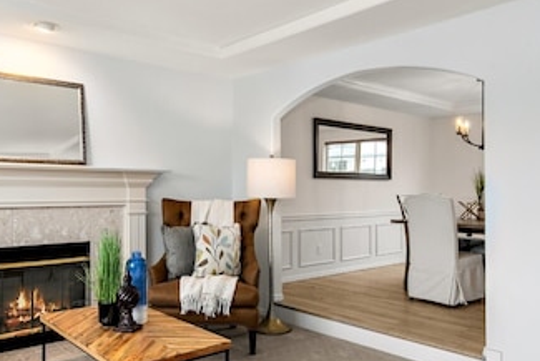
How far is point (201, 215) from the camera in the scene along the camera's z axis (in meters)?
4.07

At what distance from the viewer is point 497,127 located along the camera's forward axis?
3054 millimetres

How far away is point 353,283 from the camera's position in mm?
5565

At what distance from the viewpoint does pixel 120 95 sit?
4131mm

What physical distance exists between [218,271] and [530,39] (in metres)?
2.56

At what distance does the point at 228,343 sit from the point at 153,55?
107 inches

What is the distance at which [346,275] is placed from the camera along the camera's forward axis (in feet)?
20.1

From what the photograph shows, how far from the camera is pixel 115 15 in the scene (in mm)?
3345

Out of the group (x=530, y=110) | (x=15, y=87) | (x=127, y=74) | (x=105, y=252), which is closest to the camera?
(x=105, y=252)

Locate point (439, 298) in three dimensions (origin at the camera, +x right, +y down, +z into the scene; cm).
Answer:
(157, 110, 461)

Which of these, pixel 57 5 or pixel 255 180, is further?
pixel 255 180

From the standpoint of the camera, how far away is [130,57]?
4.11m

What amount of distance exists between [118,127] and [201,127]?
0.86 m

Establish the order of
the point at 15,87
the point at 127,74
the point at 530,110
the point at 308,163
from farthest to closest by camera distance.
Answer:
the point at 308,163, the point at 127,74, the point at 15,87, the point at 530,110

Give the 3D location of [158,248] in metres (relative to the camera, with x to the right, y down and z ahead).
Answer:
(-1.02, 0.62, 4.32)

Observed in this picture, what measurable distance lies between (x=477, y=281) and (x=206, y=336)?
344 centimetres

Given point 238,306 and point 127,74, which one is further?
point 127,74

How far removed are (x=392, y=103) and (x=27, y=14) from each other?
187 inches

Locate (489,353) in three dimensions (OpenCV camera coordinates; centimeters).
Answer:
(133, 106, 303)

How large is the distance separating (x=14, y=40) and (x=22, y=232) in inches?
56.4

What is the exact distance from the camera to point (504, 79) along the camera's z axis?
3029 mm

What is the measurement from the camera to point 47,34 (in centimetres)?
347

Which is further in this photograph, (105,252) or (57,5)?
(57,5)
